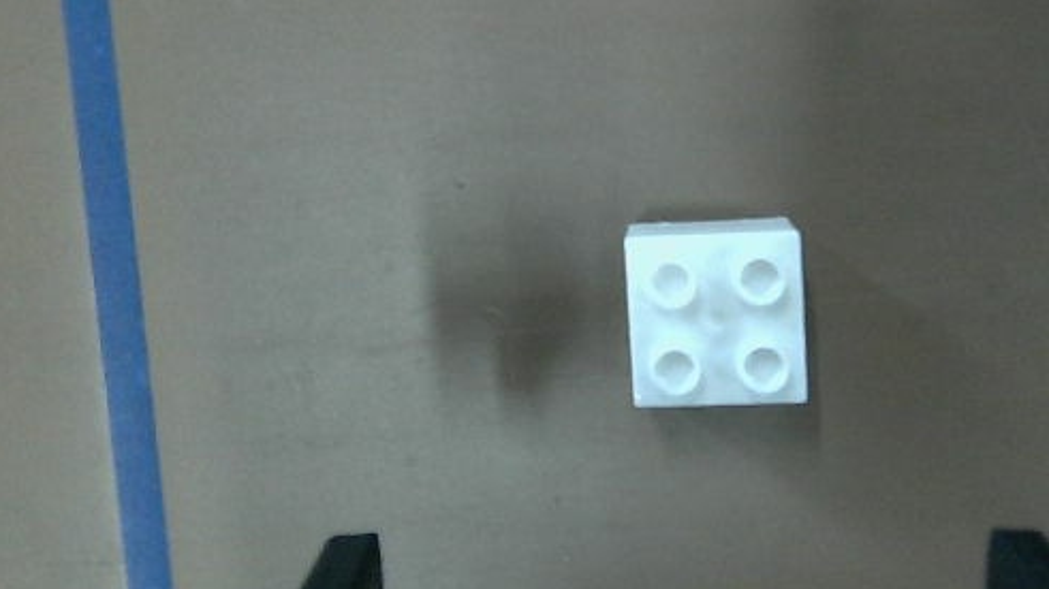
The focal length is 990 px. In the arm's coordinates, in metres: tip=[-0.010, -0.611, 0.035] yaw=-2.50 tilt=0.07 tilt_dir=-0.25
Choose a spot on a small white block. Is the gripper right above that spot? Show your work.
Small white block: at (714, 287)
Going straight down, the gripper lands at: (684, 459)
Gap right in the picture: about 0.007 m
Gap up in the picture: about 0.039 m
Picture right, in the arm's axes = (cos(yaw), sin(yaw)) = (cos(-2.50), sin(-2.50)) = (-0.801, -0.598)
Picture up, in the arm's axes = (-sin(yaw), cos(yaw)) = (0.598, -0.801)
Move = gap right * picture right + gap up * picture up = 0.007 * (-0.801, -0.598) + 0.039 * (0.598, -0.801) = (0.018, -0.035) m
Goal = tip + move = (-0.010, -0.611) + (0.018, -0.035) = (0.008, -0.646) m
Distance to move = sqrt(0.018^2 + (-0.035)^2) = 0.039 m
Lined up (within 0.02 m)? 0.039 >= 0.02, so no
